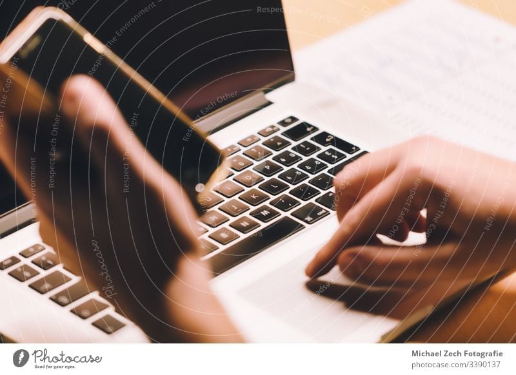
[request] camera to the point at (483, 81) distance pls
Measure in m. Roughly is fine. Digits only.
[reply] 0.67
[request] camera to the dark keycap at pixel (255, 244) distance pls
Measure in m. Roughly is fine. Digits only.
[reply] 0.60
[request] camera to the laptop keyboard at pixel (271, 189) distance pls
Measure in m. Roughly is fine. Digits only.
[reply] 0.61
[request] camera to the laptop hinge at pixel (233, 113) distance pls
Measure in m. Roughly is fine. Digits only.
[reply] 0.65
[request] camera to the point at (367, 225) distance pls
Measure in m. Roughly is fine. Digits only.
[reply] 0.61
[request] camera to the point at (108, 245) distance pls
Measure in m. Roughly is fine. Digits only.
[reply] 0.62
